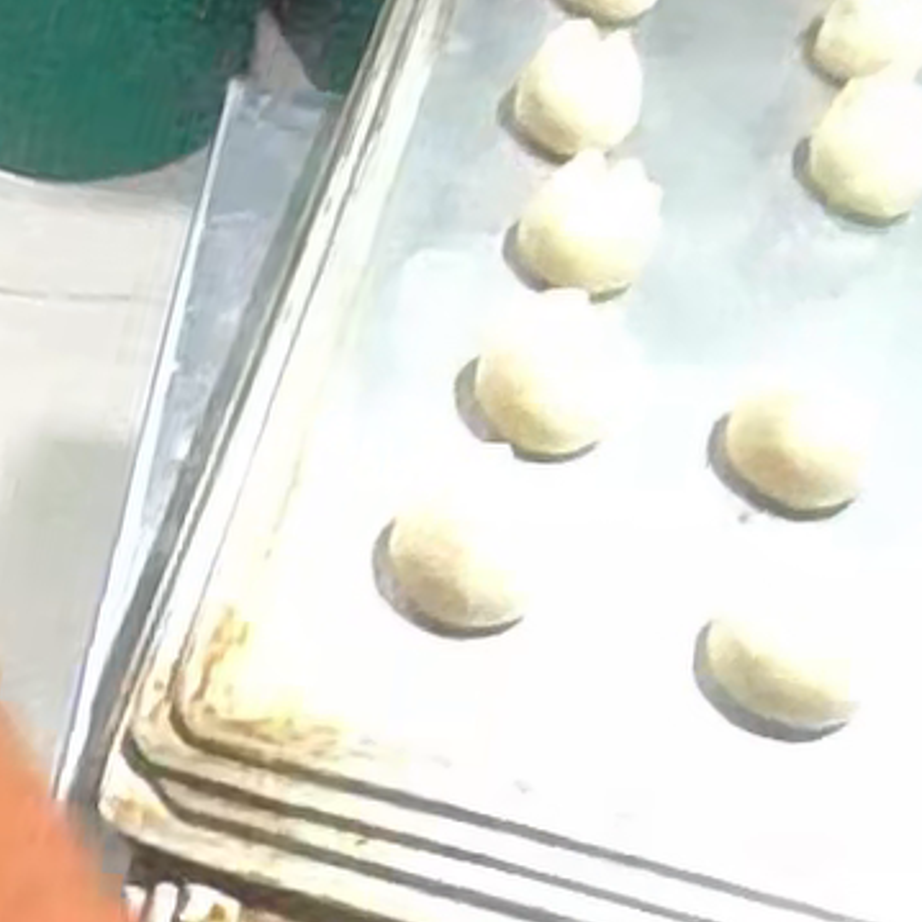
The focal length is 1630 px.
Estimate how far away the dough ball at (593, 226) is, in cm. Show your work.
Opposite edges: (511, 229), (659, 228)
Real size ≈ 4.7 cm
Apparent size = sqrt((659 - 511)^2 + (229 - 228)^2) = 148 px
Depth = focal length * real size / apparent size = 1630 * 4.7 / 148 = 51.8 cm
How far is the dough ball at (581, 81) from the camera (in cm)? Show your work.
Opposite edges: (573, 19), (573, 157)
Real size ≈ 4.6 cm
Apparent size = 157 - 19 = 138 px
Depth = focal length * real size / apparent size = 1630 * 4.6 / 138 = 54.3 cm
